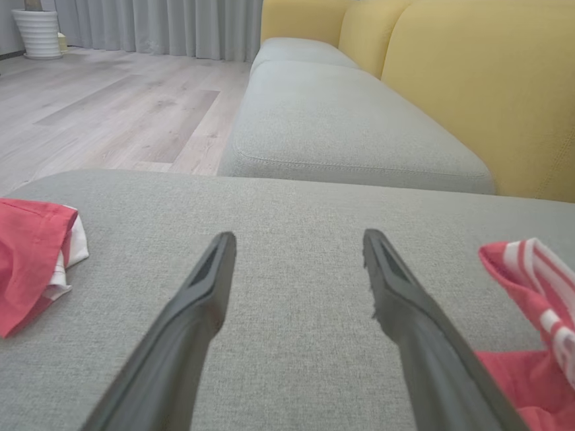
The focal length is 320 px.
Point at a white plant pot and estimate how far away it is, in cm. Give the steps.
Pixel: (34, 21)
Endpoints: (21, 35), (57, 31)
Apparent size = √((57 - 21)² + (35 - 31)²) = 36 px
Physical size ≈ 28.7 cm
Depth = focal length · physical size / apparent size = 320 · 28.7 / 36 = 255.1 cm
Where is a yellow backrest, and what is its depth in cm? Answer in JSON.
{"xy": [565, 78], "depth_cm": 55.5}
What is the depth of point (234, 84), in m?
2.541
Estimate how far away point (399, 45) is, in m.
1.327
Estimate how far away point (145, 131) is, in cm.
152.3
